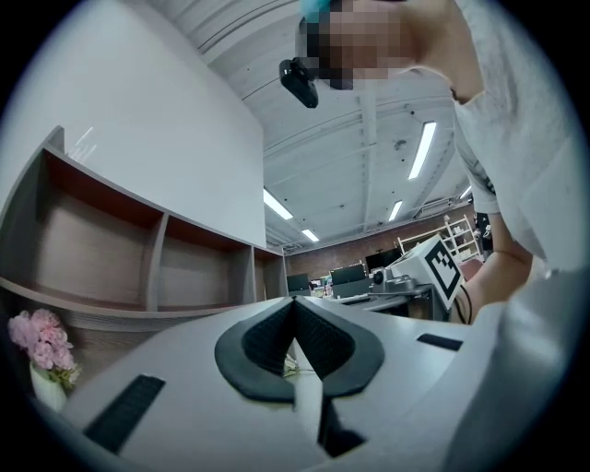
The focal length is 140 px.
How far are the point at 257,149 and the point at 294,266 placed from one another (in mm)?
4596

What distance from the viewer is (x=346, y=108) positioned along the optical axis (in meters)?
1.31

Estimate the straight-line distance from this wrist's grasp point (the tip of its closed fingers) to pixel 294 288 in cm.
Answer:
292.2

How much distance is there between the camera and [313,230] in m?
4.61

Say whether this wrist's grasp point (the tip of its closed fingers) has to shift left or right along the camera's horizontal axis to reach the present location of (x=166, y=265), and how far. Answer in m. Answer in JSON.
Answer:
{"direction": "left", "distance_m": 0.367}

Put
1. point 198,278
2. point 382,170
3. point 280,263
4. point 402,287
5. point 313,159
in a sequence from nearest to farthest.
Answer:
point 402,287 < point 198,278 < point 280,263 < point 313,159 < point 382,170

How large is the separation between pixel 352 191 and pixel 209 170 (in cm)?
300.7

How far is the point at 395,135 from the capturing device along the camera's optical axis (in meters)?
1.62

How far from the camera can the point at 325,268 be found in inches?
189.09

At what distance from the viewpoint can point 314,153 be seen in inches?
76.66

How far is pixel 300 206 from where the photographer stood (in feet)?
10.86

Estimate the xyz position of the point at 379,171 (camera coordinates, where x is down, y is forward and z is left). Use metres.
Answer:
(-1.153, 2.393, -1.738)

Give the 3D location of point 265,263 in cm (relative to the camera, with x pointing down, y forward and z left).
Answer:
(18.6, 74.6, 15.0)

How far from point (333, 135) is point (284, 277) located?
1950 mm

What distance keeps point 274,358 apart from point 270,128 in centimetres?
199.4

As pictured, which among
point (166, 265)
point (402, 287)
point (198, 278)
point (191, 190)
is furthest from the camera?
point (191, 190)

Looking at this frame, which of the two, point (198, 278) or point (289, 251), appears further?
point (289, 251)

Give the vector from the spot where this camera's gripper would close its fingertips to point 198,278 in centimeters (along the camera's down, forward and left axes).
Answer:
(11.0, 28.4, 31.7)

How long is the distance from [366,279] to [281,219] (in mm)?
2530

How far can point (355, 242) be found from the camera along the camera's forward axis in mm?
4697

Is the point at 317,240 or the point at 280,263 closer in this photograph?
the point at 280,263

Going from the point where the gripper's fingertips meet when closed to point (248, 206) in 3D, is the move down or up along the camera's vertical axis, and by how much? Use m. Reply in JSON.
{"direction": "up", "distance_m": 0.191}

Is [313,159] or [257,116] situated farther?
[313,159]

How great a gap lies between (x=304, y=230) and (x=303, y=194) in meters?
1.36

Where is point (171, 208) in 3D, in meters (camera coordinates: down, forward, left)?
(-0.070, 0.378, 0.404)

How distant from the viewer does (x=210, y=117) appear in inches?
25.05

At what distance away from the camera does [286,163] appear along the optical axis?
6.807ft
